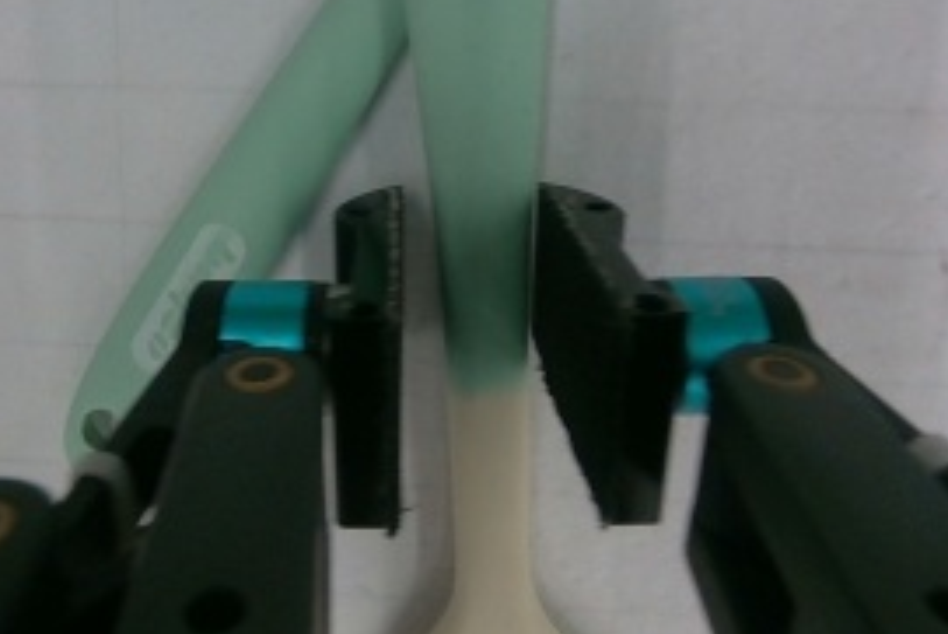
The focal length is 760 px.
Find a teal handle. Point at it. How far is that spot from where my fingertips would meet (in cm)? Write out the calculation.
Where the fingertips would meet: at (452, 267), depth ≈ 11.2 cm
Teal handle: at (236, 229), depth ≈ 10.5 cm
Ahead = object depth - fingertip depth = 10.5 - 11.2 = -0.7 cm
Right of the fingertips ≈ -3.0 cm
Down from the fingertips ≈ -0.6 cm
Straight-line distance = √(ahead² + right² + down²) = √((-0.7)² + (-3.0)² + (-0.6)²) = 3.1 cm
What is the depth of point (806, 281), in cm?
10.8
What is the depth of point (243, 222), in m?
0.105
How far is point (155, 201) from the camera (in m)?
0.112
